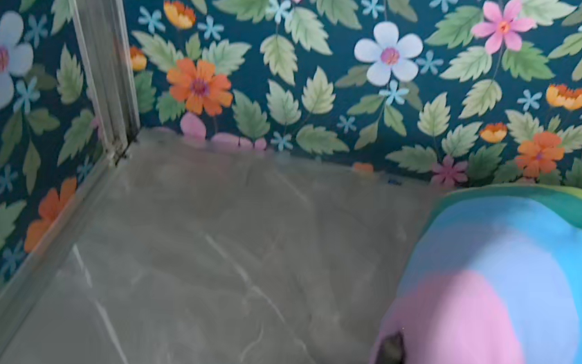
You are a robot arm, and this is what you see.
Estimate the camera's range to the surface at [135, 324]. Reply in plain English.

Estimated at 55.4 centimetres.

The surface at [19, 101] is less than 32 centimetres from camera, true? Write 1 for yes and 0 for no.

0

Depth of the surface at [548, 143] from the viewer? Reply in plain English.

Its depth is about 61.5 centimetres.

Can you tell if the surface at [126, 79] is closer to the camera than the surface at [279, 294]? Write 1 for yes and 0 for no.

0

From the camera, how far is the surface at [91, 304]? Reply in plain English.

Estimated at 56.9 centimetres.

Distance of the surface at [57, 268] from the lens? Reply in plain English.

Looks like 59.4 centimetres.

